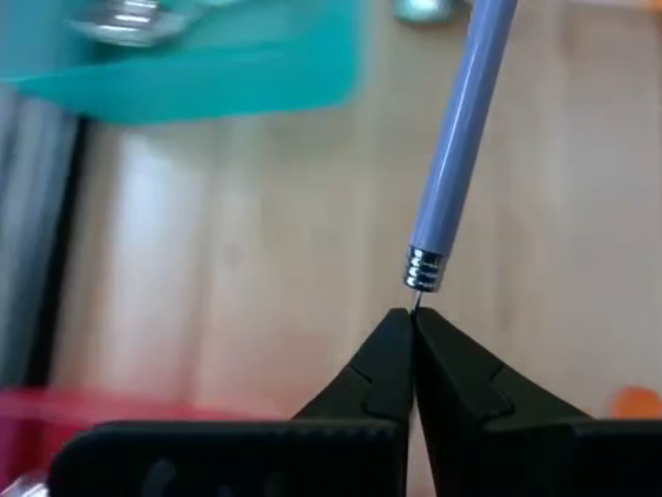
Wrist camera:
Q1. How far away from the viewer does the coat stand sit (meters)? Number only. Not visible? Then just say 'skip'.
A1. skip

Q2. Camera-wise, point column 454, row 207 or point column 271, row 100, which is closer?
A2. point column 454, row 207

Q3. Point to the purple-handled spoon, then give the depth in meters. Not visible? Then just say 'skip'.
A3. column 461, row 131, 0.094 metres

